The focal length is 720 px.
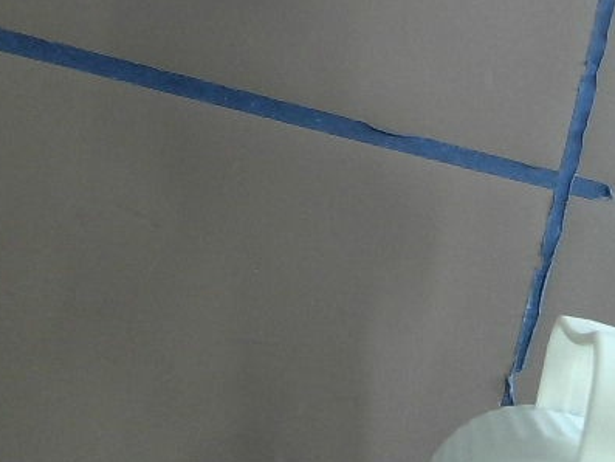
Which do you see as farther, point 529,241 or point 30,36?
point 529,241

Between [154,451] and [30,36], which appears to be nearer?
[30,36]

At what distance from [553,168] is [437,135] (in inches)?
2.59

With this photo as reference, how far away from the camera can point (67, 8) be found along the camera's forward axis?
1.104ft

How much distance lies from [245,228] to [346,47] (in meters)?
0.102

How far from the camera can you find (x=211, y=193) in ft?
1.157

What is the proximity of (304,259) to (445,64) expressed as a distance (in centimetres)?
12.1

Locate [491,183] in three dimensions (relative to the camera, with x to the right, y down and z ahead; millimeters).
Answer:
(95, -24, 366)

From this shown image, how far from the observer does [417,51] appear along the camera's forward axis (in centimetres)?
35.4

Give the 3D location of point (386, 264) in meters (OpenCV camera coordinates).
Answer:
(0.040, 0.017, 0.365)

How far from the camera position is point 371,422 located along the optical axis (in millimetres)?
374

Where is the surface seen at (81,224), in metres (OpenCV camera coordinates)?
(-0.105, -0.004, 0.349)

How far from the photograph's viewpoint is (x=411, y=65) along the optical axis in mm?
355

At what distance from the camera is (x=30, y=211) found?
346 mm

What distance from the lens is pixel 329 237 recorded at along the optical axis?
361 millimetres

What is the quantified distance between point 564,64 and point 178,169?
0.668 ft

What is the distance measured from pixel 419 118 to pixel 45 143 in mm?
177

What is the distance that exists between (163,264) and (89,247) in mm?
35

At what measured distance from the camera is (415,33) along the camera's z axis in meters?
0.353

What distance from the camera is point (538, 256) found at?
0.373 metres

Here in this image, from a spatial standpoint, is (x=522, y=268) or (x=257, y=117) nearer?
(x=257, y=117)
